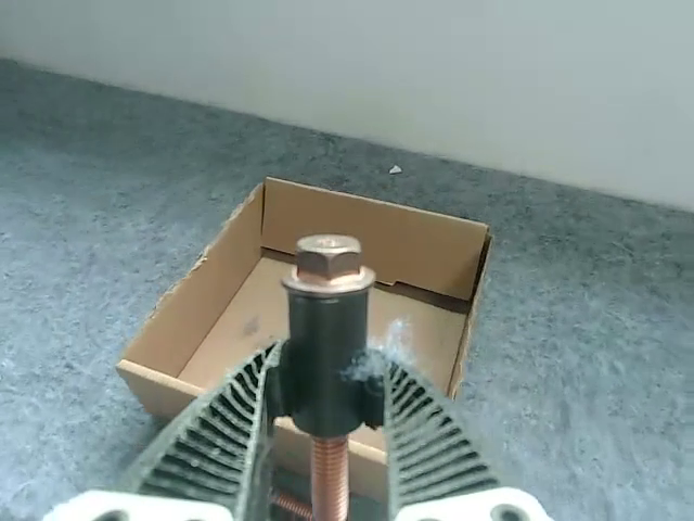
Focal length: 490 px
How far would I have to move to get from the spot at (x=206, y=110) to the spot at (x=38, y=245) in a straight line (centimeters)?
20.9 centimeters

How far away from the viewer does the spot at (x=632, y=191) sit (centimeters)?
38.4 centimeters

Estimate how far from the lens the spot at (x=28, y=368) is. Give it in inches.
11.3 inches

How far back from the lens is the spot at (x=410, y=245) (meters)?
0.303 meters

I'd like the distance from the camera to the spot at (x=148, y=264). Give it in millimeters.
345 millimeters

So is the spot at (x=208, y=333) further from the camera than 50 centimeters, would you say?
no

